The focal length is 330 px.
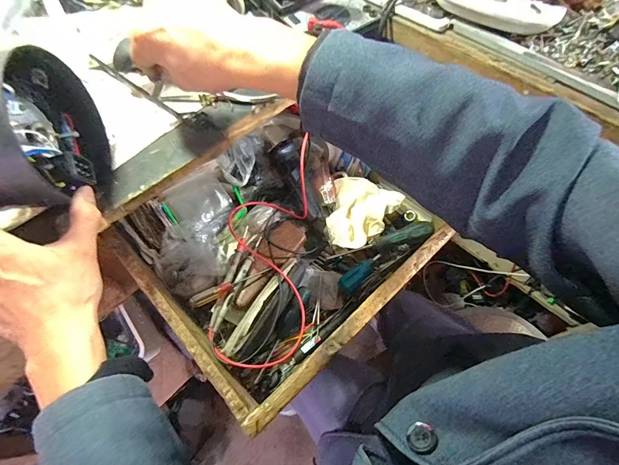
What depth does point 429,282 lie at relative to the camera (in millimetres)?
956

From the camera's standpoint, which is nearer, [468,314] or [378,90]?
[378,90]

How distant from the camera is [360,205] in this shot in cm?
53.4

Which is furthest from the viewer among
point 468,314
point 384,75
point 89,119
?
point 468,314

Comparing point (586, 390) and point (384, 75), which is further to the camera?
point (384, 75)

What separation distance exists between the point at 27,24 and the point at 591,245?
677 millimetres

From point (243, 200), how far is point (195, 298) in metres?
0.182

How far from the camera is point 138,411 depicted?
274 millimetres

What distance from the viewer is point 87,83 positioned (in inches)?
16.84

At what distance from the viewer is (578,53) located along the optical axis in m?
0.400

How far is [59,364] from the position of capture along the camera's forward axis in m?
0.267

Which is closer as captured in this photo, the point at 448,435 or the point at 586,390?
the point at 586,390

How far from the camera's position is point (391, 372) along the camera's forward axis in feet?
1.846

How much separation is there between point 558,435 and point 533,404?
0.018m

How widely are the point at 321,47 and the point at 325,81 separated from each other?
26mm

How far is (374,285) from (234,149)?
304 mm

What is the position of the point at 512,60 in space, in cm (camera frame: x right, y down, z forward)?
(25.3, -21.5, 41.6)

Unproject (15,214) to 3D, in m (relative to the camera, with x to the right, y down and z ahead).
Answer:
(-0.306, -0.018, 0.347)

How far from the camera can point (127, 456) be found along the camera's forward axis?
24.3cm

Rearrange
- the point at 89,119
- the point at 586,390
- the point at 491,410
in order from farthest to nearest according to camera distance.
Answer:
the point at 89,119 > the point at 491,410 > the point at 586,390

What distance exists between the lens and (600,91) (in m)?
0.378

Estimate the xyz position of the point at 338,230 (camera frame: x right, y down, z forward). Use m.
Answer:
(0.045, -0.003, 0.514)

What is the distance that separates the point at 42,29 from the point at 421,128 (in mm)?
530
